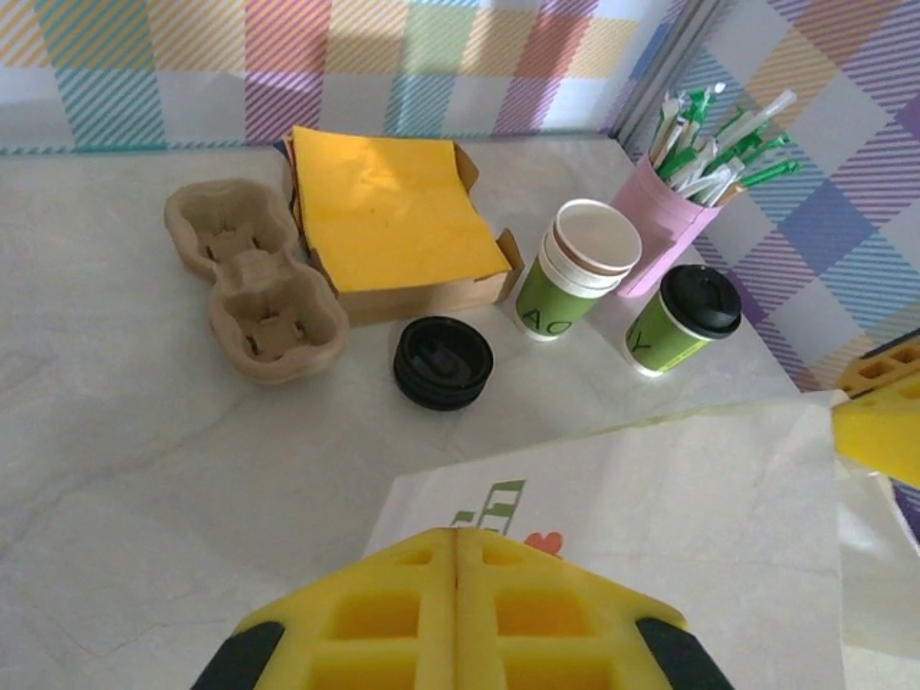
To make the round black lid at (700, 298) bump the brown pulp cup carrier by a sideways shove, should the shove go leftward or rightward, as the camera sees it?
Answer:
Leftward
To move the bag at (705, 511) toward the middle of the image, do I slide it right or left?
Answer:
Left
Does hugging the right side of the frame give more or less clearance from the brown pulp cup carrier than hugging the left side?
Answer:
More
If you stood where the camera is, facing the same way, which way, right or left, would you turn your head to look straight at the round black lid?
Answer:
Right
